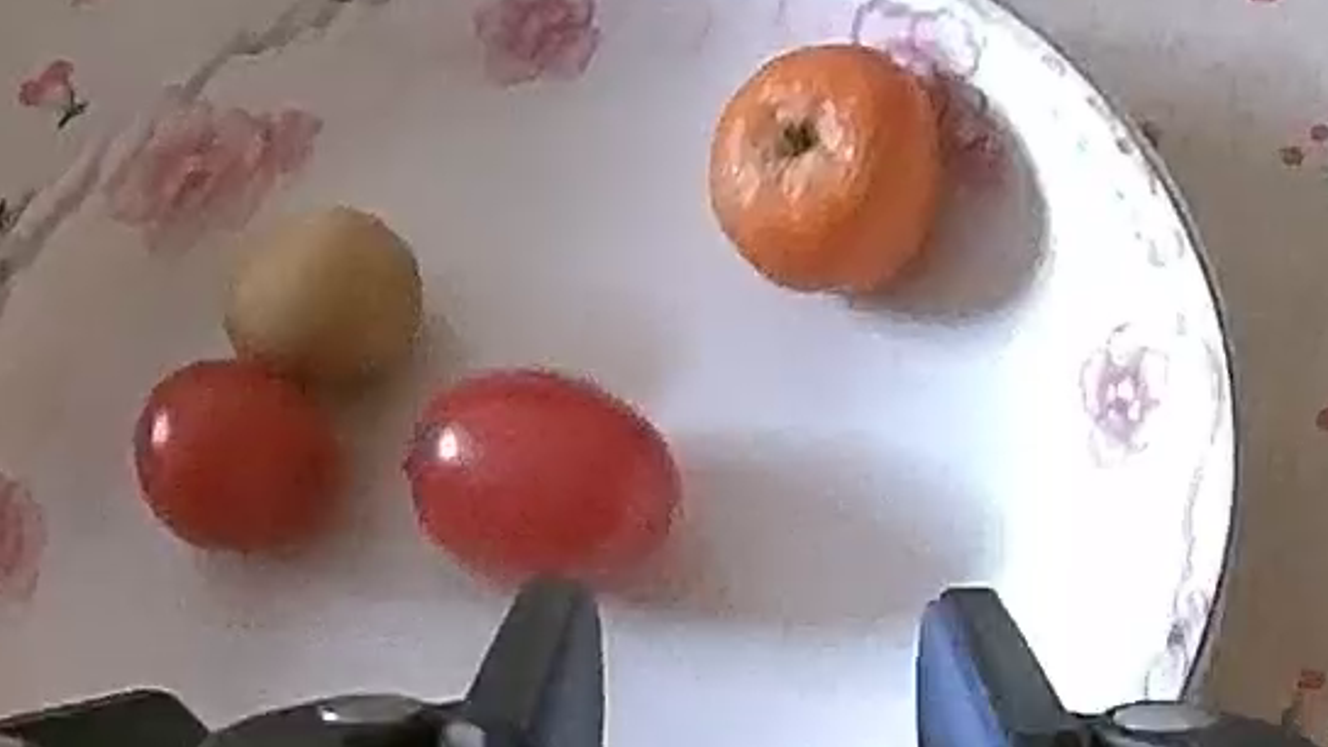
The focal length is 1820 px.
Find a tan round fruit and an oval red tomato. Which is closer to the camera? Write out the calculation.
Tan round fruit: pixel (323, 299), depth ≈ 25.6 cm
Oval red tomato: pixel (543, 469), depth ≈ 22.7 cm
Comparison: 22.7 < 25.6
Answer: oval red tomato
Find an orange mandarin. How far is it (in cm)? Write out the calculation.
Location: (828, 164)
Endpoints: (811, 293), (853, 42)
Apparent span = sqrt((853 - 811)^2 + (293 - 42)^2) = 254 px
Real span ≈ 3.5 cm
Distance from the camera = focal length * real span / apparent span = 1820 * 3.5 / 254 = 25.1 cm
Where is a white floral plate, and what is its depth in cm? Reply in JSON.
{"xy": [1129, 391], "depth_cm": 22.4}
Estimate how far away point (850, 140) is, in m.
0.245
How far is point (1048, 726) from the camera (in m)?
0.107
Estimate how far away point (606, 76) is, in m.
0.284
